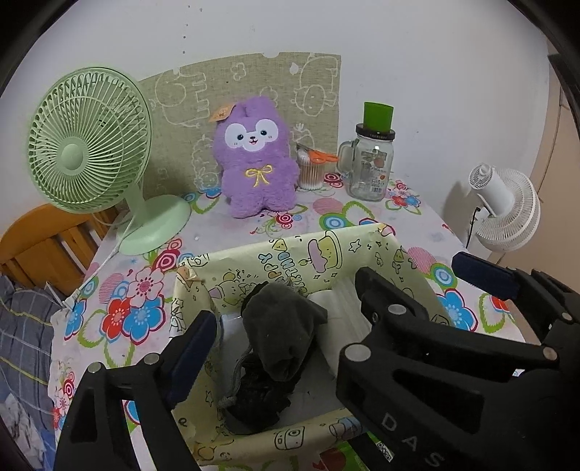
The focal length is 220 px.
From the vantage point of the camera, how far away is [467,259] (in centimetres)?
11.7

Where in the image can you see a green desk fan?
(90, 145)

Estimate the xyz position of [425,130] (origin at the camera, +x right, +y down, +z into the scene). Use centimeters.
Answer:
(35.1, -32.5, 44.5)

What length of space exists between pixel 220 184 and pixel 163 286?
0.277 metres

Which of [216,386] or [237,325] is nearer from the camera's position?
[216,386]

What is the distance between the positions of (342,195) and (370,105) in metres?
0.185

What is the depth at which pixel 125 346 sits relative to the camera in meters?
0.207

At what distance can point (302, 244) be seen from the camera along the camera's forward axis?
0.193m

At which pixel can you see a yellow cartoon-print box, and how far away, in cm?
(290, 253), 19.6 cm

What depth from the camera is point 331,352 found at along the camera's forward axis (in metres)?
0.172

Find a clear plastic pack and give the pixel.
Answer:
[333,308]

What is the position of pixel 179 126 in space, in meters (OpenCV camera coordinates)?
(-0.227, -0.255, 0.355)

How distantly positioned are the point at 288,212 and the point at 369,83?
0.342 metres

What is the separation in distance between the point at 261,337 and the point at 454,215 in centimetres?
87.0

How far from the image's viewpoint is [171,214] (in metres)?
0.367

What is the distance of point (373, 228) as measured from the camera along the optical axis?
20.4 centimetres

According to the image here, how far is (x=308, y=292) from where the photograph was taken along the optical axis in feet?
0.761

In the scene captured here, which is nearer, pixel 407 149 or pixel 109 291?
pixel 109 291

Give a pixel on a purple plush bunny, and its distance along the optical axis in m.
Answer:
[255,159], 0.331 m

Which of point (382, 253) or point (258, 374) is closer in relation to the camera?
point (258, 374)

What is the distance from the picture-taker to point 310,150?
0.398 meters
